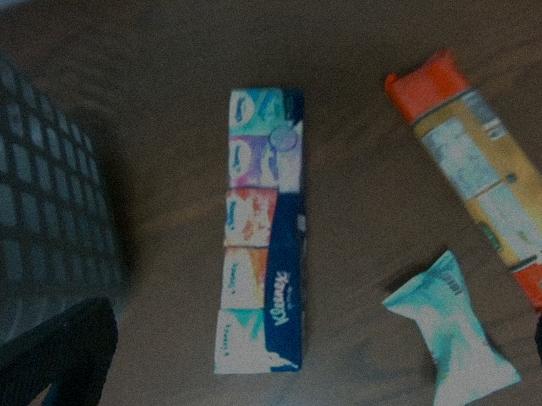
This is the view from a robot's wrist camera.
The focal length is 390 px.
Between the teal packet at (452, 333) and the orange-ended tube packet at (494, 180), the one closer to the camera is the teal packet.
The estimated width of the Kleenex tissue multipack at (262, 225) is 75 mm.
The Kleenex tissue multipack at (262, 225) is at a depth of 350 mm.
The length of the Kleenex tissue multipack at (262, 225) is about 264 mm.
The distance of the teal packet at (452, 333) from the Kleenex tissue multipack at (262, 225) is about 192 mm.
